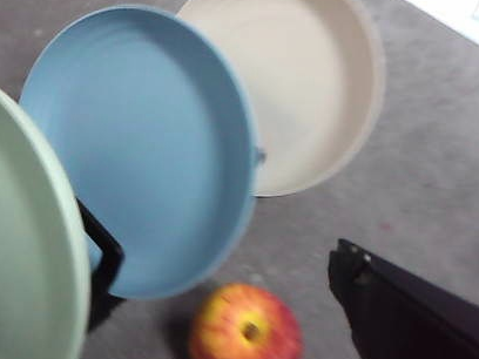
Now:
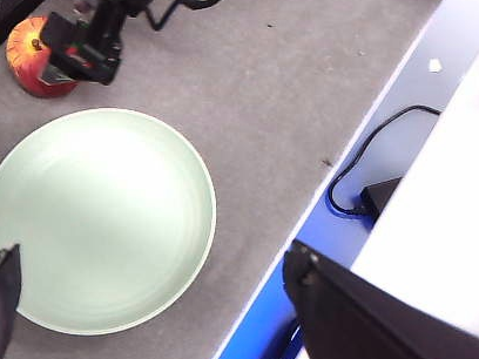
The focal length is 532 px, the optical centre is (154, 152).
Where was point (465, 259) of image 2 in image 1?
out of view
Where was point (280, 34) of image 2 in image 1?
out of view
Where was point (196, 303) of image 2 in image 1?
out of view
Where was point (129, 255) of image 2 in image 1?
out of view
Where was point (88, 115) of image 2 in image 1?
out of view
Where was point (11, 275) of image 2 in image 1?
on the gripper
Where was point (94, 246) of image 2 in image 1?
out of view
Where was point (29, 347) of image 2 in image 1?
out of view
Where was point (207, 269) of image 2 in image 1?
out of view
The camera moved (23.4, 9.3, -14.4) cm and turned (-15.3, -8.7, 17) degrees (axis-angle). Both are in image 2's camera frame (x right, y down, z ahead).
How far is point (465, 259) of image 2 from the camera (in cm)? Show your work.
Same point in image 1: out of view, so can't triangulate
Depth ≈ 42.5 cm
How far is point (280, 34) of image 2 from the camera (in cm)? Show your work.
Same point in image 1: out of view, so can't triangulate
Depth ≈ 54.4 cm
